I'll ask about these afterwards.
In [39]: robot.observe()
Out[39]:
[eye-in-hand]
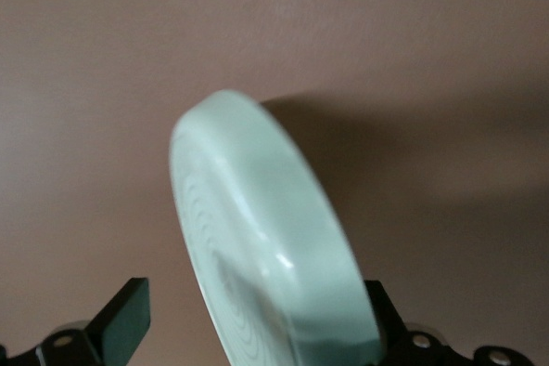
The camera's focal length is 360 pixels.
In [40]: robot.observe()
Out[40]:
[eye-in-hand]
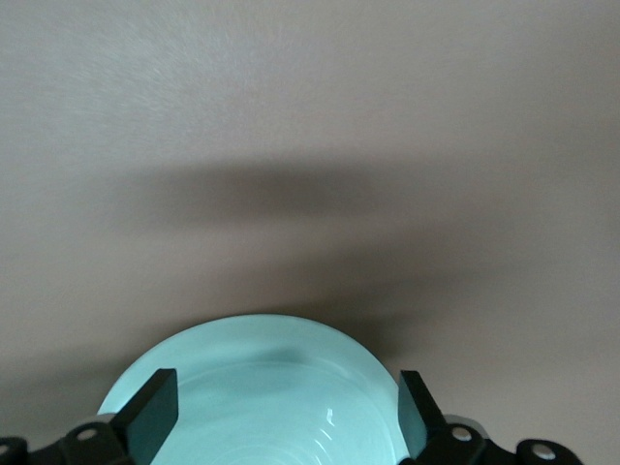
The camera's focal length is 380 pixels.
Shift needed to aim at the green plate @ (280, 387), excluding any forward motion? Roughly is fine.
1 cm left; 2 cm down
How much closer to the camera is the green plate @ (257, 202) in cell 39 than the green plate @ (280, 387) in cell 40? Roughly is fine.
8 cm
